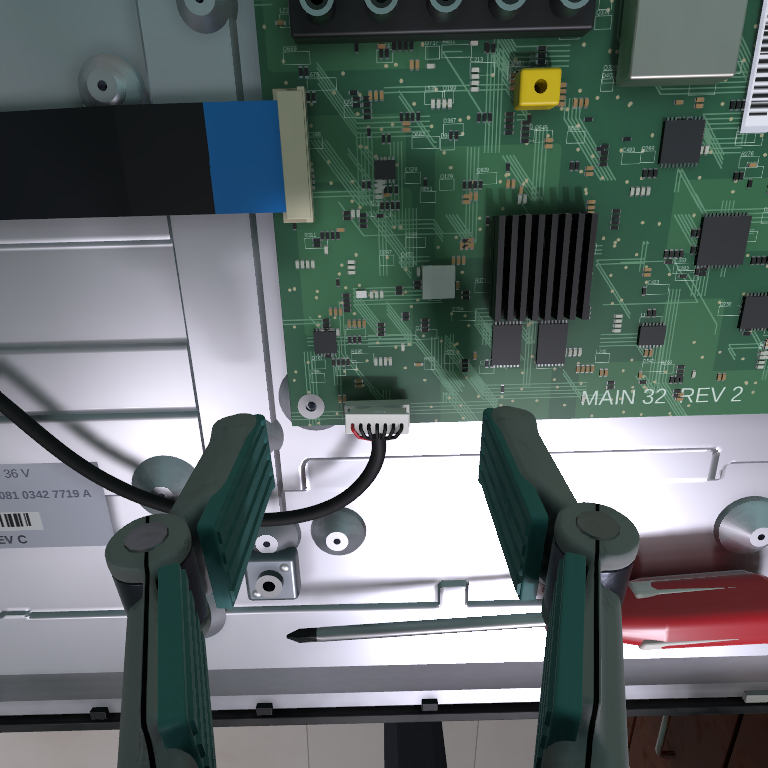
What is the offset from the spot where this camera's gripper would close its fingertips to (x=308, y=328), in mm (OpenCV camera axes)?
(-22, -41, 28)

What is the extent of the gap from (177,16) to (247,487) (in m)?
0.130

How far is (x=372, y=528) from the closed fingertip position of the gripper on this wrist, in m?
0.072

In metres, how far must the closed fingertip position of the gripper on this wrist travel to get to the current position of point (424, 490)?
0.063

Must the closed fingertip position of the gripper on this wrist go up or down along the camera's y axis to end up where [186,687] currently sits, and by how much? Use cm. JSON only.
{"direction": "down", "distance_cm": 2.0}

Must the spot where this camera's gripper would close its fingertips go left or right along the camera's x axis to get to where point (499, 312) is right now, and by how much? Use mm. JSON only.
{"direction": "right", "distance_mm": 37}

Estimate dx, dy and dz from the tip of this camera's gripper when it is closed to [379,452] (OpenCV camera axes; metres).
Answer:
(0.001, -0.001, 0.030)

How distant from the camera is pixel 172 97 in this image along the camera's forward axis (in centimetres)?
14.7

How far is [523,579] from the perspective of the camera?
10.8cm

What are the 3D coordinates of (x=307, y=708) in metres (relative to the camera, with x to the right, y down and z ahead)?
(-0.039, 0.164, 0.259)

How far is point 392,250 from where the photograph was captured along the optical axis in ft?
0.507

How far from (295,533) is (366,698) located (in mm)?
119

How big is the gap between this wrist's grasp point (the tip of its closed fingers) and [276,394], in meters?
0.059

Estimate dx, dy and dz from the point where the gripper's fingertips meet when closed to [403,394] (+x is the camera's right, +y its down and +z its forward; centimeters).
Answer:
(0.9, -2.0, 3.5)

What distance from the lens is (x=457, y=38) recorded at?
135 millimetres

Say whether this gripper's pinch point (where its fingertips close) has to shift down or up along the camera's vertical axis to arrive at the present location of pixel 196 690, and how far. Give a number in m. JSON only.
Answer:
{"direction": "down", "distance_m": 0.024}

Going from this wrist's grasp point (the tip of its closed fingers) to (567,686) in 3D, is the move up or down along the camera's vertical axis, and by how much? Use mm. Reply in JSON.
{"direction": "down", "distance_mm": 18}

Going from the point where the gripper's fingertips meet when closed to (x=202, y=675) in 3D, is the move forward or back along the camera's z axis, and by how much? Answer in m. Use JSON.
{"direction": "back", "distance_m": 0.047}

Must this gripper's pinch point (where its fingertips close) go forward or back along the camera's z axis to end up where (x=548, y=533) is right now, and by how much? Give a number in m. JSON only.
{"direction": "back", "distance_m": 0.026}

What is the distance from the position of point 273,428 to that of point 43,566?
11.4cm
